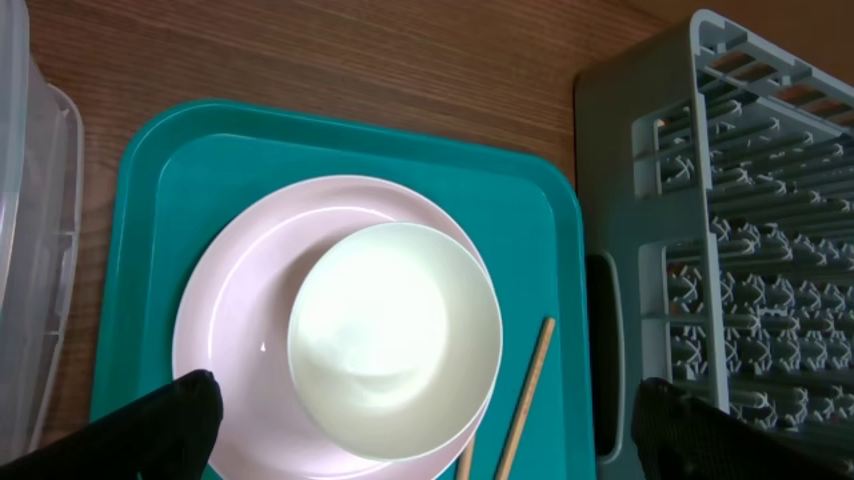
Rotate the picture 90 degrees anticlockwise: which edge, bottom or top, is the teal plastic tray at (218, 152) now closer to?
bottom
Would tapping the teal plastic tray at (218, 152) from the right move it closer to the middle of the image?
no
